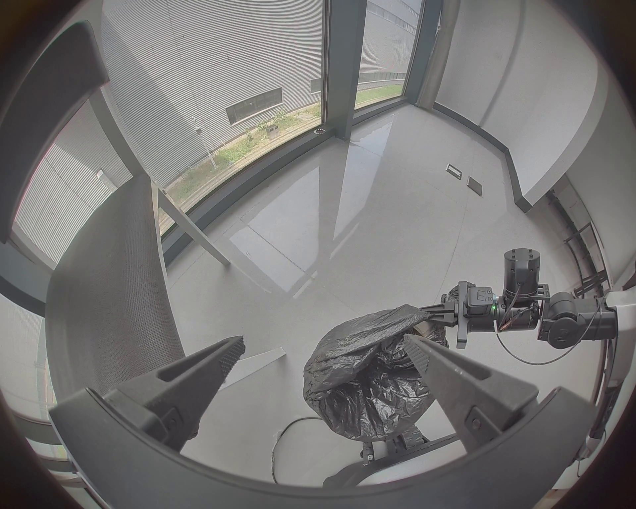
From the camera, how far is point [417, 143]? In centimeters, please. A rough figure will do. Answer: 98
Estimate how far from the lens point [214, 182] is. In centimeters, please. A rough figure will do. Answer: 64
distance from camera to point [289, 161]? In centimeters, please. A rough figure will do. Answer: 79
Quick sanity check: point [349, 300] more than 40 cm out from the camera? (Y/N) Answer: Y
